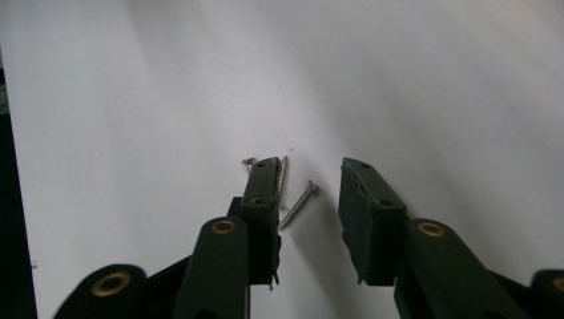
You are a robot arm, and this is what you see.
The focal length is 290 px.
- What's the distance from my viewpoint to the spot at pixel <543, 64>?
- 12.8 cm
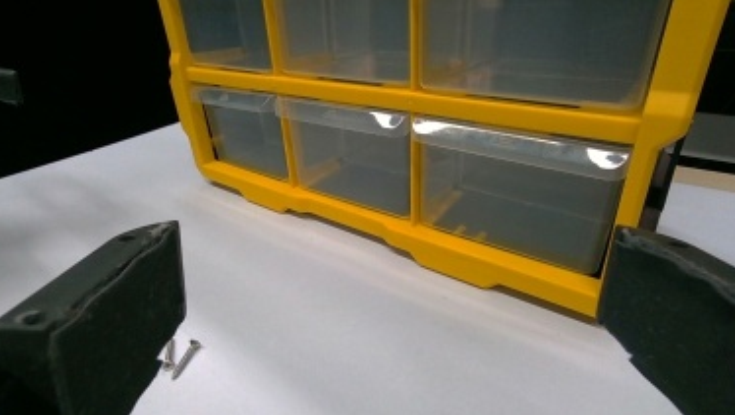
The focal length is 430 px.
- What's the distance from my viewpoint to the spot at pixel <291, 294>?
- 28.6 cm
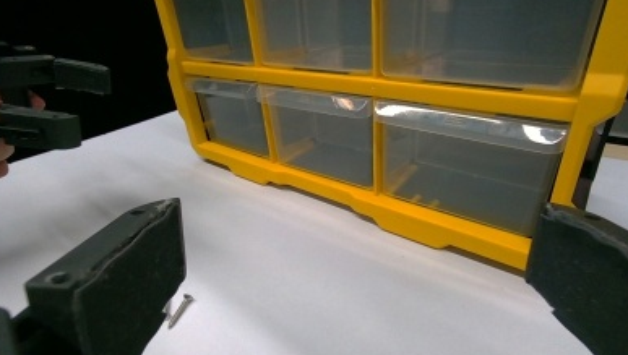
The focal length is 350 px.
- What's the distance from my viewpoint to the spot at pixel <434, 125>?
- 22.0 cm
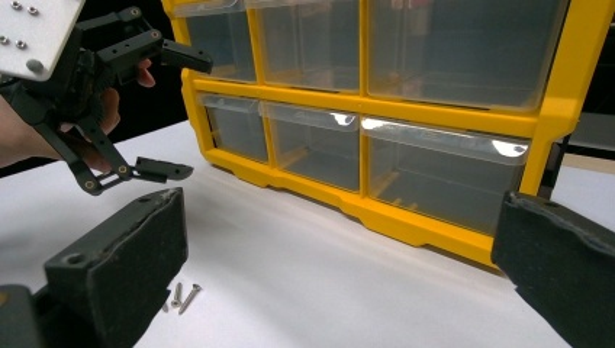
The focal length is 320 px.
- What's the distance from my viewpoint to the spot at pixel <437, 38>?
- 20.2 cm
